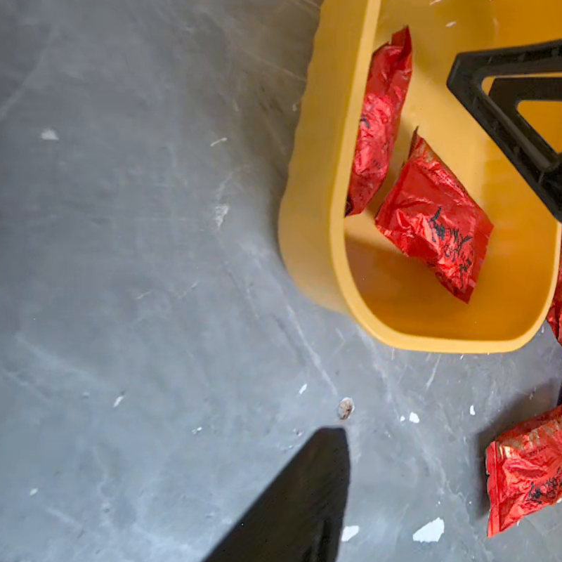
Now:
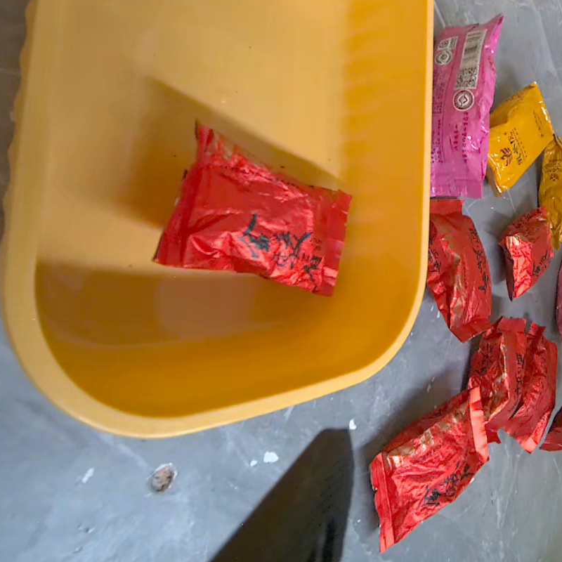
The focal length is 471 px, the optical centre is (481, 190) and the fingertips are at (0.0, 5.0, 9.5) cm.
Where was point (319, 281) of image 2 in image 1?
[465, 282]
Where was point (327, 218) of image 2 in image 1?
[478, 234]
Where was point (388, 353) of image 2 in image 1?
[526, 334]
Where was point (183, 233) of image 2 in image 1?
[391, 207]
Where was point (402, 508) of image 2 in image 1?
[509, 499]
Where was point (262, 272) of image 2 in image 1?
[432, 257]
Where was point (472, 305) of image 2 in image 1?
out of view
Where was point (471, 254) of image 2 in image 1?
out of view
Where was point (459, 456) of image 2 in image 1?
[560, 462]
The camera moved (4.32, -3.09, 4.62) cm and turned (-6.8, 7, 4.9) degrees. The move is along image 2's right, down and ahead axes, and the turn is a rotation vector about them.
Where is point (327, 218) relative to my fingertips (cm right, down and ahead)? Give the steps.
Match in image 1: (478, 234)
Lens distortion: small
With the camera's turn undone = (478, 234) rotated by (6.8, -7, -4.9) degrees = (422, 181)
Disparity in x = 422 - 327 = 95 px
Pixels from centre = 422 - 481 = -59 px
Depth = (focal length × move right - pixels from centre × move ahead) / disparity = (471 × 4.32 - (-59) × 4.62) / 95 = (2034.72 - (-272.58)) / 95 = 2307.3 / 95 = 24.3 cm
Right of the camera = (x - centre x) × depth / focal length = (327 - 481) × 24.3 / 471 = -7.9 cm
Down from the camera = (y - centre y) × depth / focal length = (218 - 190) × 24.3 / 471 = 1.4 cm
Offset = (right, down, depth) - fingertips = (-7.9, 1.4, 24.3) - (0.0, 5.0, 9.5) = (-7.9, -3.6, 14.8) cm
Between the fingers? no
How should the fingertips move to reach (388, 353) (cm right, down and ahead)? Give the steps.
Match in image 1: (526, 334)
Lens distortion: small
With the camera's turn undone = (526, 334) rotated by (6.8, -7, -4.9) degrees = (477, 272)
Disparity in x = 477 - 388 = 89 px
Pixels from centre = 477 - 481 = -4 px
Depth = (focal length × move right - pixels from centre × move ahead) / disparity = (471 × 4.32 - (-4) × 4.62) / 89 = (2034.72 - (-18.48)) / 89 = 2053.2 / 89 = 23.1 cm
Right of the camera ≈ -4.6 cm
Down from the camera ≈ 7.5 cm
Offset = (right, down, depth) - fingertips = (-4.6, 7.5, 23.1) - (0.0, 5.0, 9.5) = (-4.6, 2.5, 13.6) cm
Between the fingers? no
